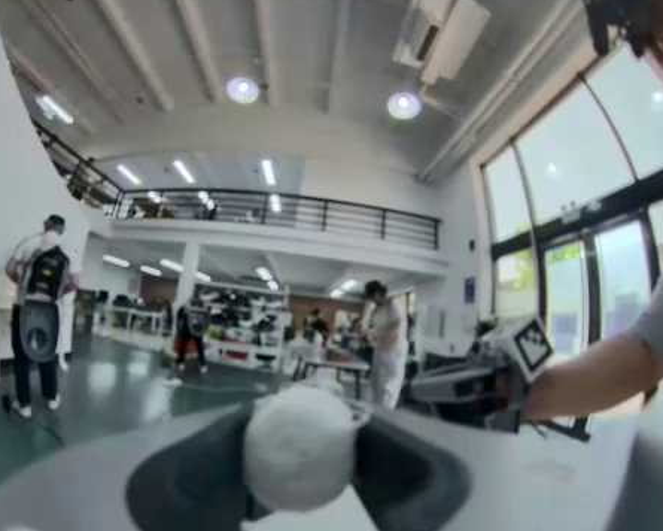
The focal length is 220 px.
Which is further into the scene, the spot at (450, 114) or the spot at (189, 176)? the spot at (189, 176)
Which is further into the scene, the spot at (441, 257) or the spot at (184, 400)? the spot at (441, 257)
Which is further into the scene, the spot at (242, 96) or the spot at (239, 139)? the spot at (239, 139)
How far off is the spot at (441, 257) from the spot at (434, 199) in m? 1.54 meters
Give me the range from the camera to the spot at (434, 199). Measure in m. 5.13 meters
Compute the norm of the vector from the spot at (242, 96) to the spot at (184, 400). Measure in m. 4.66 meters
